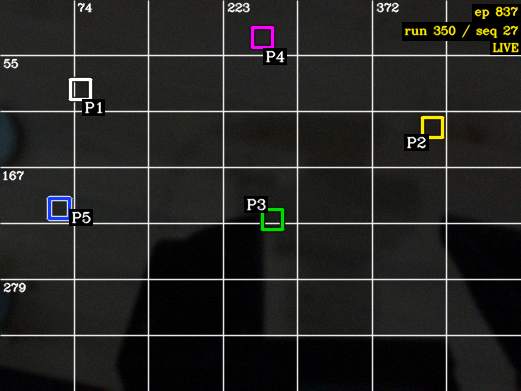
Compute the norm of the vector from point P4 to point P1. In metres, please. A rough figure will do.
about 0.21 m
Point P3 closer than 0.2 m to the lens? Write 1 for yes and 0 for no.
0
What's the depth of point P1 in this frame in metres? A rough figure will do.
about 0.45 m
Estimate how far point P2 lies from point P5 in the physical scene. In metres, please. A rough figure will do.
about 0.43 m
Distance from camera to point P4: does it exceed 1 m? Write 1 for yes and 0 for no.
0
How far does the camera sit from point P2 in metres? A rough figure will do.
about 0.42 m
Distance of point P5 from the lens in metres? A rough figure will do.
about 0.46 m
